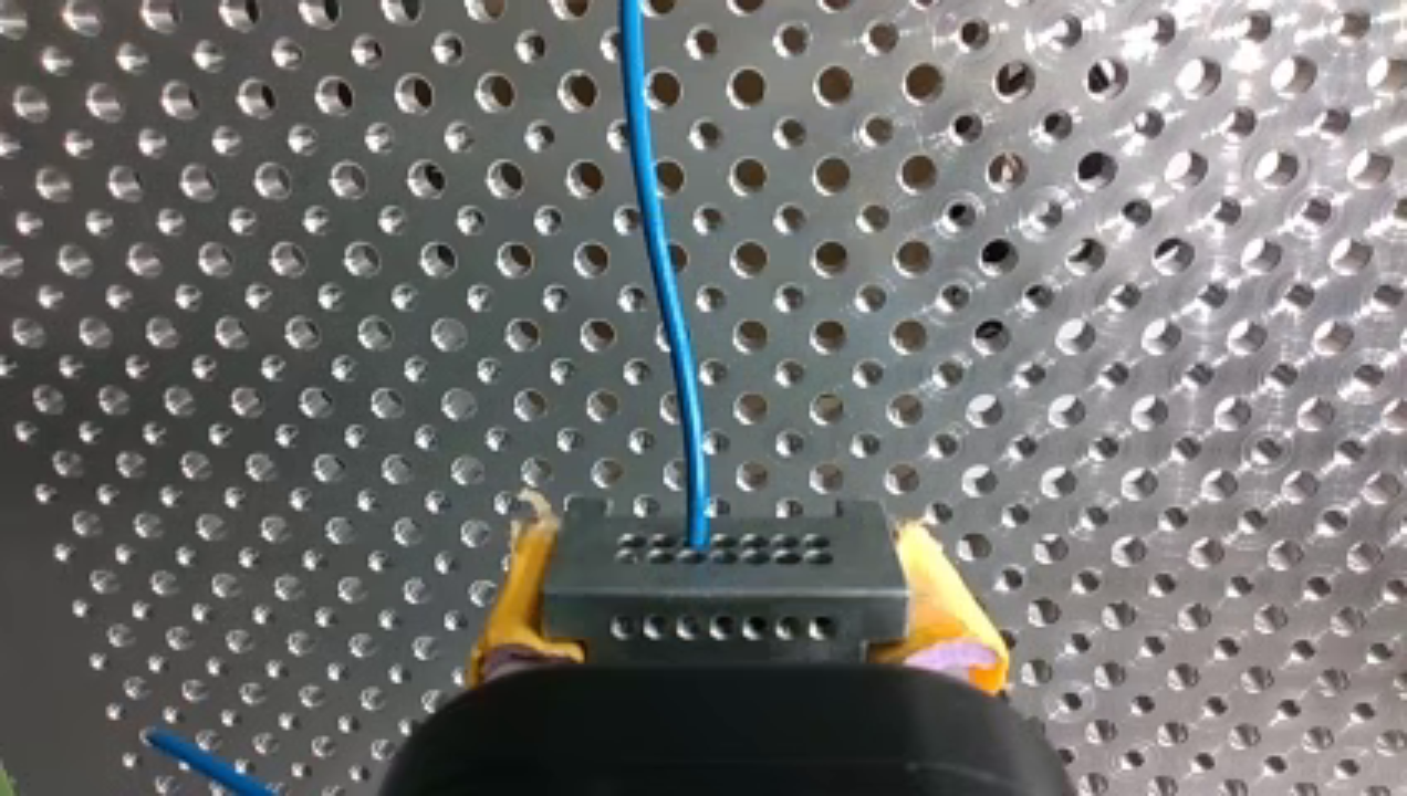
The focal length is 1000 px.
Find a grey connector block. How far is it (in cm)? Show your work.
Location: (788, 595)
Opposite edges: (545, 582), (904, 582)
Size in the image = 904 − 545 = 359 px
Actual size ≈ 4.0 cm
Distance = focal length × actual size / size in the image = 1000 × 4.0 / 359 = 11.1 cm
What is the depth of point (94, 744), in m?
0.338
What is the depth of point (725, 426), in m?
0.267
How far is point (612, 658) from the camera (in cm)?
11.3
